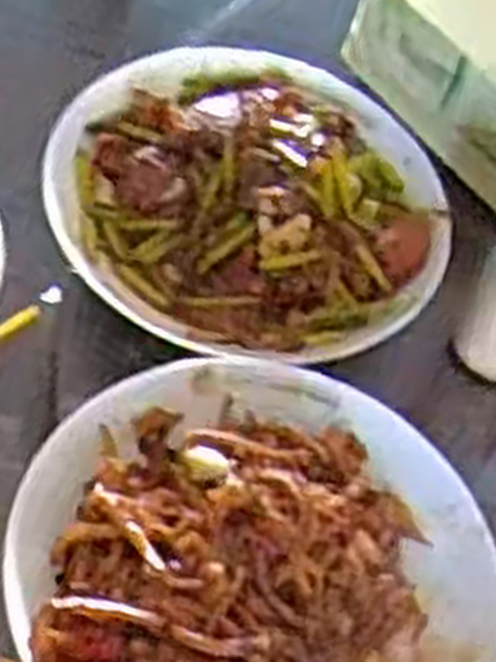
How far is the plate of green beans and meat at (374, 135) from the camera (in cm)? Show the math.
Endpoints: (42, 205), (448, 205)
Physical size ≈ 20.5 cm
Size in pixels = 448 - 42 = 406 px
Focal length ≈ 1290 px
Depth = focal length · physical size / size in pixels = 1290 · 20.5 / 406 = 65.1 cm
